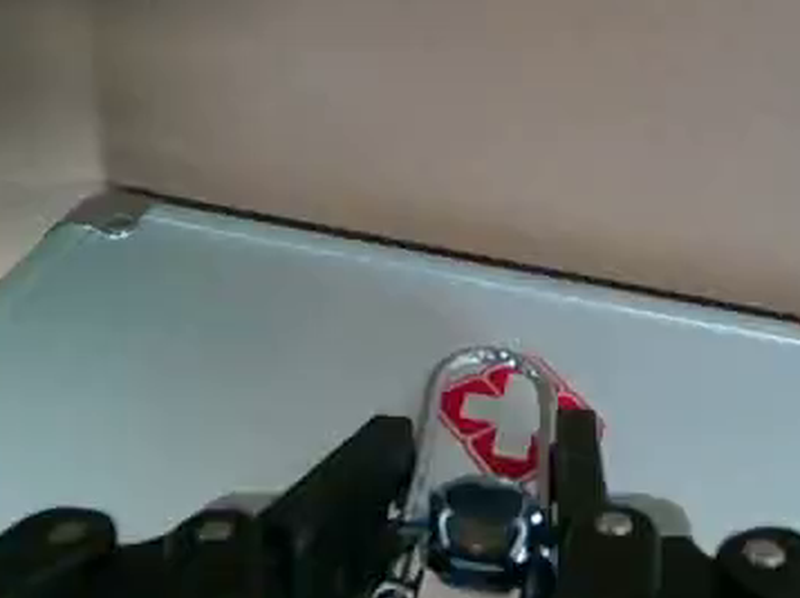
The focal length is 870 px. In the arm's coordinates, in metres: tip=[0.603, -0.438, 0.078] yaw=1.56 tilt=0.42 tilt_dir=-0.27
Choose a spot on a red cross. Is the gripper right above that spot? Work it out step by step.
Red cross: at (500, 417)
Going straight down, the gripper lands at: (480, 452)
Gap right in the image ≈ 0.001 m
Gap up in the image ≈ -0.007 m (measured in the arm's xy plane; from this camera angle, the point appears above the landing spot)
Image right, in the arm's axes = (cos(yaw), sin(yaw)) = (cos(1.56), sin(1.56)) = (0.011, 1.000)
Image up, in the arm's axes = (-sin(yaw), cos(yaw)) = (-1.000, 0.011)
Move = gap right × image right + gap up × image up = 0.001 × (0.011, 1.000) + (-0.007) × (-1.000, 0.011) = (0.007, 0.001) m
Goal = tip + move = (0.603, -0.438) + (0.007, 0.001) = (0.610, -0.437) m
Distance to move = √(0.007² + 0.001²) = 0.007 m
Lined up (within 0.02 m)? 0.007 < 0.02, so yes
